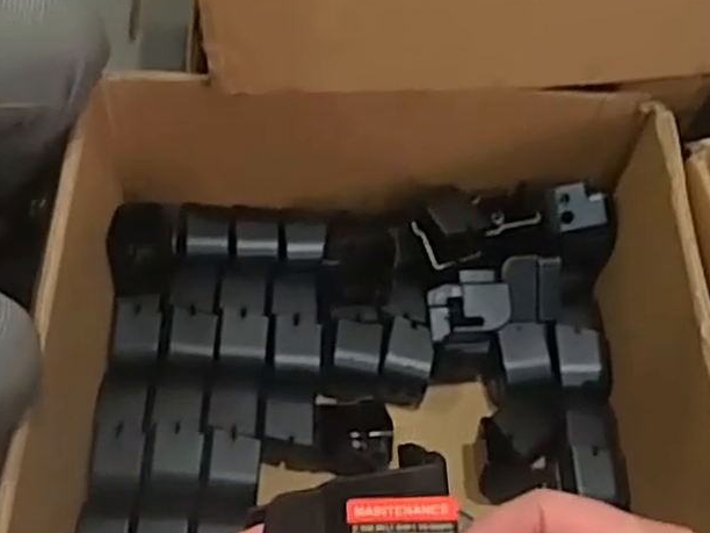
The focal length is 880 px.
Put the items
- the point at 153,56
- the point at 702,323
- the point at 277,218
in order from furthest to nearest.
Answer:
the point at 153,56 → the point at 277,218 → the point at 702,323

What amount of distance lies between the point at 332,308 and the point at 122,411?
10.31 inches

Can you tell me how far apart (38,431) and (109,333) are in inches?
9.95

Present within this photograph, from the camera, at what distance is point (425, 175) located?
1045mm

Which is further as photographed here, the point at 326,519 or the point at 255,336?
the point at 255,336

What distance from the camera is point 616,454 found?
941 millimetres

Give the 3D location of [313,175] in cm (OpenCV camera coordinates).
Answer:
(-5.1, -10.5, 104.4)

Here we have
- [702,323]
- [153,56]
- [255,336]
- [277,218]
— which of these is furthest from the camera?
[153,56]

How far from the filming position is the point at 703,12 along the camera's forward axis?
2.758ft

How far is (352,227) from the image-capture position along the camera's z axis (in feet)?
3.494

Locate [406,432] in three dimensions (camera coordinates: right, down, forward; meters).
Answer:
(0.058, 0.193, 1.019)

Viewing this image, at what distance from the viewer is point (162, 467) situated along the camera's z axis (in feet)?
2.904

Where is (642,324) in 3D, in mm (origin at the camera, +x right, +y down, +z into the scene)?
(281, 59, 898)

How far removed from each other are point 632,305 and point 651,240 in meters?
0.080

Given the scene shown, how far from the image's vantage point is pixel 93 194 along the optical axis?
0.856m

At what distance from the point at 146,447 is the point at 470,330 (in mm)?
365

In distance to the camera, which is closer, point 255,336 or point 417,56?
point 417,56

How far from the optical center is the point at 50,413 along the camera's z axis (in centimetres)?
75.0

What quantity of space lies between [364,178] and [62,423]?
0.454 m

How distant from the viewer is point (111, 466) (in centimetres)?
87.9

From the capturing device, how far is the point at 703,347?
30.40 inches

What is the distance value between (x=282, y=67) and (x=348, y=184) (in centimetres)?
24.2

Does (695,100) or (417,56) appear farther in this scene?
(695,100)
